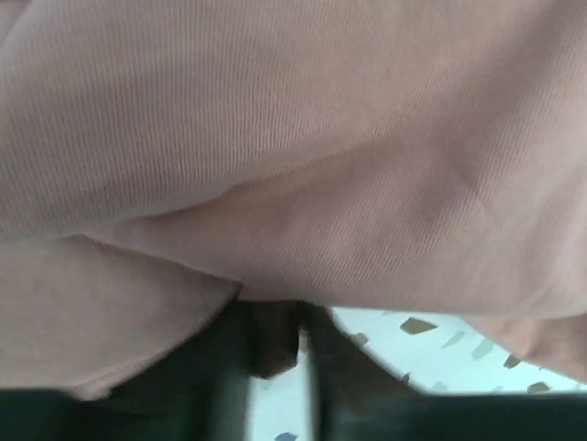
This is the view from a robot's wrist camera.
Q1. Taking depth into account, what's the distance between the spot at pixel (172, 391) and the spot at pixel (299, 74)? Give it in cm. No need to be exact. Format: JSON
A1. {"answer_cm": 6}

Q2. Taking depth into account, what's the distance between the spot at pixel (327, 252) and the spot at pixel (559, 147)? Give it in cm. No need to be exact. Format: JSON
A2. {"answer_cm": 6}

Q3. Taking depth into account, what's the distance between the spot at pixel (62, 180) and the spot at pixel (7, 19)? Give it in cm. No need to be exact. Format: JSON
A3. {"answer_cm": 4}

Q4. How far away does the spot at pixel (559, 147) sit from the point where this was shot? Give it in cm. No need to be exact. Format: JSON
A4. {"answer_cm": 10}

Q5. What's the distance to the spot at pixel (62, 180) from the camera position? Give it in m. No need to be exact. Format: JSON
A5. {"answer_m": 0.09}

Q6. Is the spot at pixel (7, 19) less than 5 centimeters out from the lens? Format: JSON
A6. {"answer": false}

